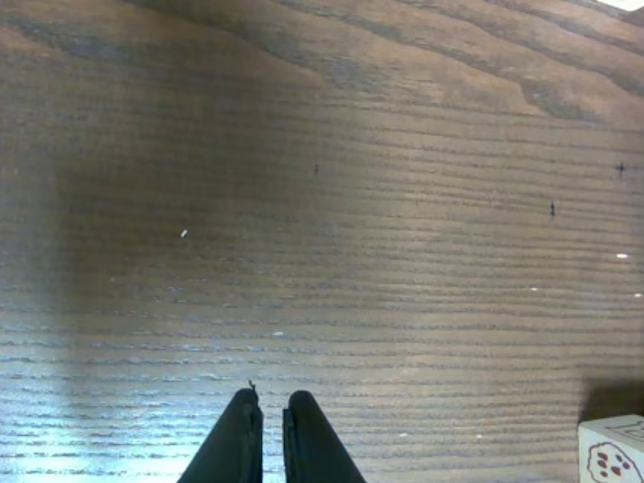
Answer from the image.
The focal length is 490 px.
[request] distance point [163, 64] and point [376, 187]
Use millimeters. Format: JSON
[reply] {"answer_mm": 81}
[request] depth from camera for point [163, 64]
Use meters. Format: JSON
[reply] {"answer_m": 0.149}
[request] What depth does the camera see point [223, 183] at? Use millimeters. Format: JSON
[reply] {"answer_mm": 154}
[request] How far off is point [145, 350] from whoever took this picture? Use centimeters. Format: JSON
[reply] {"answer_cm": 14.5}
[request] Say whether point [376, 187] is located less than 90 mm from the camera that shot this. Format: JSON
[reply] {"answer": false}
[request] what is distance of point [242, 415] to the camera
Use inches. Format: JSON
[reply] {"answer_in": 3.1}
